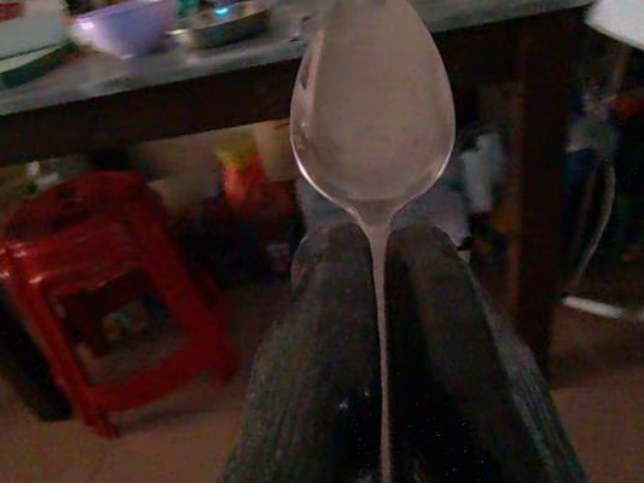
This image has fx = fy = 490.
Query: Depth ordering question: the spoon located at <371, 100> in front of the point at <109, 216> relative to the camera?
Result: yep
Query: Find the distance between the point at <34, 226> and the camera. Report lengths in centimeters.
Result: 92.4cm
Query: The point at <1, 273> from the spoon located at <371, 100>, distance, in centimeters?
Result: 99.9cm
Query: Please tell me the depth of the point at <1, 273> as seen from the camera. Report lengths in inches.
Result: 35.9in
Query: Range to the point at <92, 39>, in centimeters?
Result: 67.9cm
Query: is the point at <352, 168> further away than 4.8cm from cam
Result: yep
